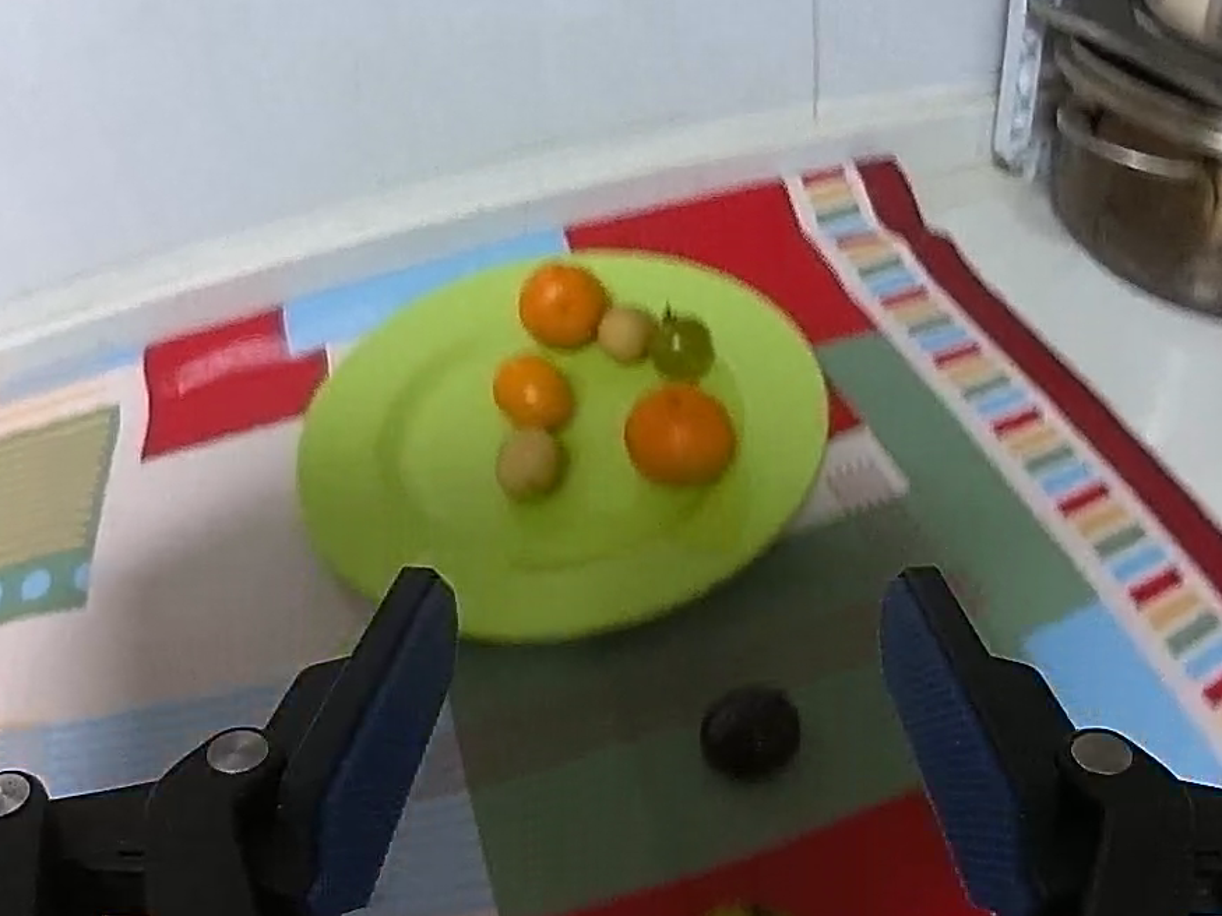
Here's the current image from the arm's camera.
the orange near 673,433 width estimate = 1.6 in.
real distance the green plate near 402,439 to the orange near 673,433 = 4.9 in.
